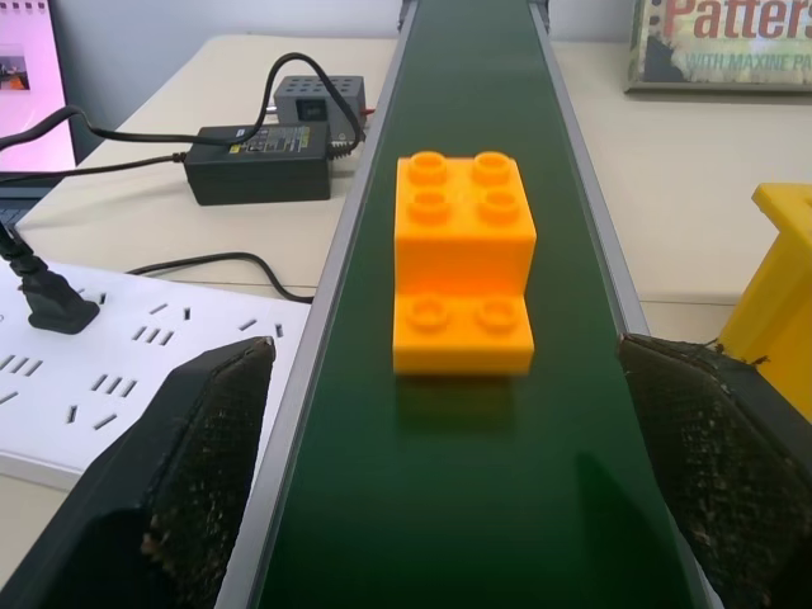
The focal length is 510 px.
Work out whether the white power strip at (114, 369) or the block at (459, 260) is the more distant one.
white power strip
How big is the block at (459, 260) along its longest side? I need it in mm. Digits only.
57
Is the block at (459, 260)'s width under 60 mm? (yes/no)
Yes
Checking: how far is the belt at (484, 482) from the black adapter at (260, 159)? I need it in mm. Digits only.
260
Could you tell me how far apart the white power strip at (114, 369) and the block at (459, 260) really are? I need it in mm. Digits only.
152
Which object lies further away from the lens, the belt at (484, 482) or the black adapter at (260, 159)?
black adapter
